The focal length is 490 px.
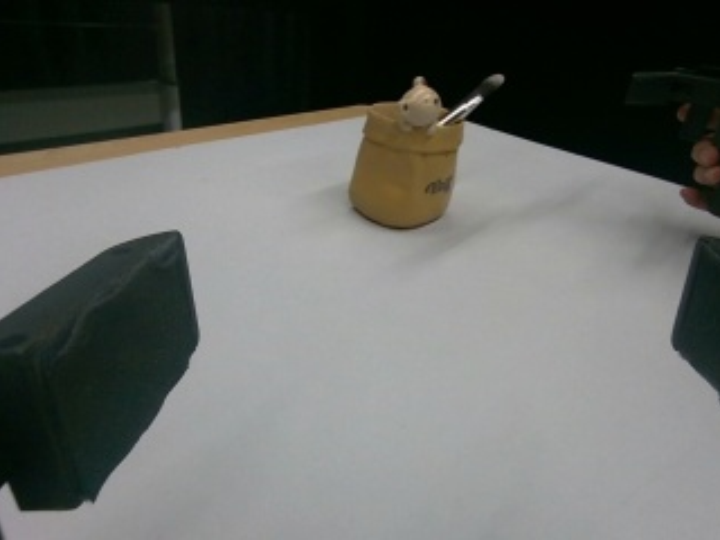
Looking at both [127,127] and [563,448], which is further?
[127,127]

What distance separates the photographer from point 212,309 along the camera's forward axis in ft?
0.880

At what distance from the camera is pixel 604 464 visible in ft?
0.649

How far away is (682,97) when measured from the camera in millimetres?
373

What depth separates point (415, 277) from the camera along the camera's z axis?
0.316 m

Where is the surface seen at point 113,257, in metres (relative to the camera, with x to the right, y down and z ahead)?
(-0.038, -0.002, 0.080)

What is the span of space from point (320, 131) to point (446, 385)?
42.2cm

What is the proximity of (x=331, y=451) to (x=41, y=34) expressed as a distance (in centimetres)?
191.9

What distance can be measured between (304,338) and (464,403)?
8.7cm

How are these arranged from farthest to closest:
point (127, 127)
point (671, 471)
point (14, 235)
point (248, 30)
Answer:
point (248, 30), point (127, 127), point (14, 235), point (671, 471)

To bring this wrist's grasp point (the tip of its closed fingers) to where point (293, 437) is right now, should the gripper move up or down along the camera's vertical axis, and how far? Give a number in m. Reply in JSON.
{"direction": "down", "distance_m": 0.066}

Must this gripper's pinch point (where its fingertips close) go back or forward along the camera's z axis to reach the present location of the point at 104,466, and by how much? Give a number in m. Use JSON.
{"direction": "back", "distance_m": 0.042}

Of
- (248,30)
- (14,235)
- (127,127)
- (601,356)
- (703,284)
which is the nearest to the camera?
(703,284)

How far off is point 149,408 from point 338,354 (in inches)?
6.75

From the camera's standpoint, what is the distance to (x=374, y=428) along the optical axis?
0.678 feet

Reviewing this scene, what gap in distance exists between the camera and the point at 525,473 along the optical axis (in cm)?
19.1

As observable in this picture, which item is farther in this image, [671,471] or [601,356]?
[601,356]

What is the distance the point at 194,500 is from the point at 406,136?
0.835ft

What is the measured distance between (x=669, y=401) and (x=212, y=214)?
1.021 ft

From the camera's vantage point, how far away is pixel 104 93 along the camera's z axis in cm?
171.1

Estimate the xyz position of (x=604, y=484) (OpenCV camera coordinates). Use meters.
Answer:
(0.099, 0.087, 0.189)

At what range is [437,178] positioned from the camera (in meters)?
0.361

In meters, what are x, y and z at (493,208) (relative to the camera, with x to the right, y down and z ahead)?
(0.122, -0.056, 0.435)

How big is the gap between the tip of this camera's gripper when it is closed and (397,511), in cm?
10.7

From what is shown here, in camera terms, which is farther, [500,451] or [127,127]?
[127,127]

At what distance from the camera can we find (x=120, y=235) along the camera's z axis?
324 millimetres

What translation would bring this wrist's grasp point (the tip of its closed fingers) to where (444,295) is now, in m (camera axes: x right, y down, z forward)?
(0.034, 0.014, 0.191)
